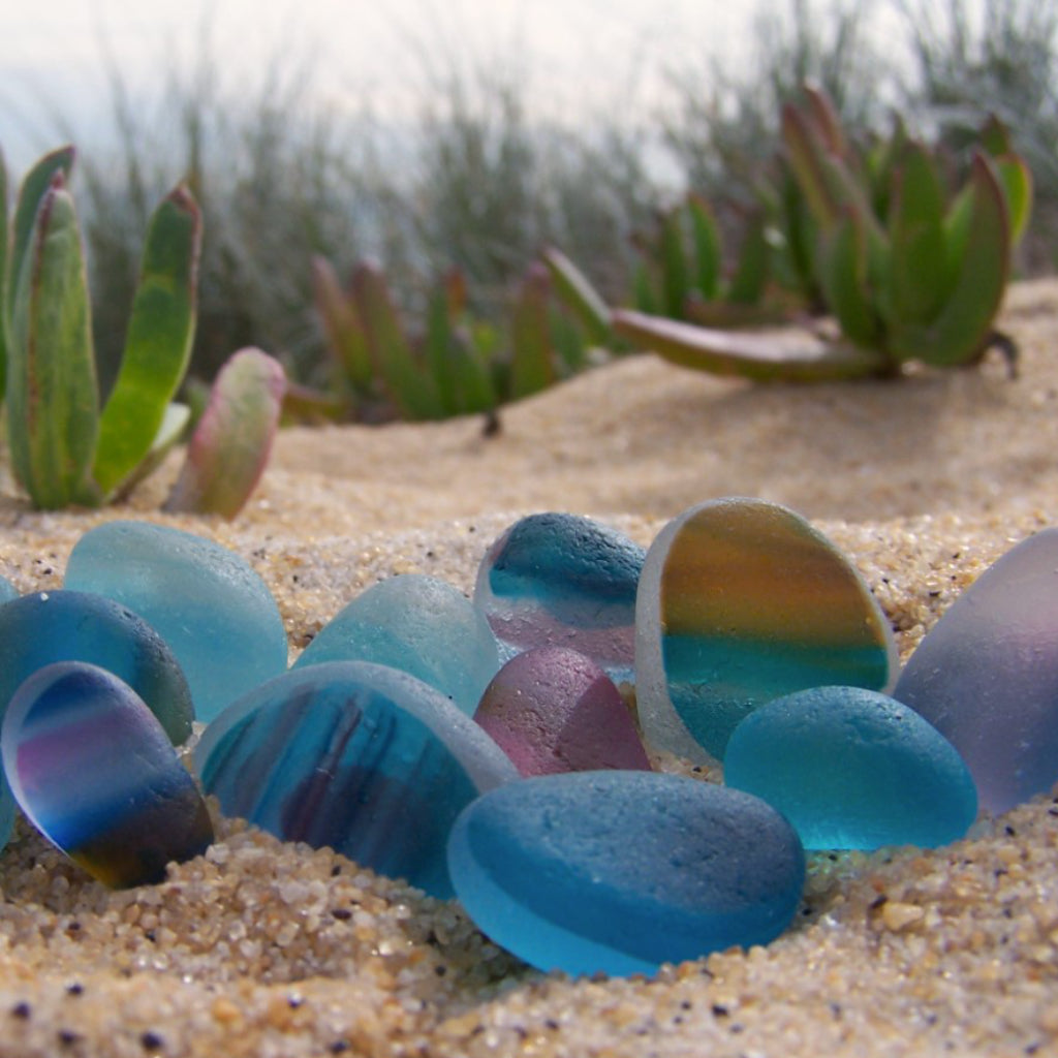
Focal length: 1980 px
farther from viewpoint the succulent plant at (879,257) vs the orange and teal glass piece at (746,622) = the succulent plant
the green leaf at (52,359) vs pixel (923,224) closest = the green leaf at (52,359)
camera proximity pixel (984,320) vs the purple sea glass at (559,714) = the purple sea glass at (559,714)
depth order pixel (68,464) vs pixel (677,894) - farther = pixel (68,464)
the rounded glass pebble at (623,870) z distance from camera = 132 mm
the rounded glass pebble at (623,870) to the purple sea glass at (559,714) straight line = 23 mm
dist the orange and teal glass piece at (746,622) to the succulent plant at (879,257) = 181 mm
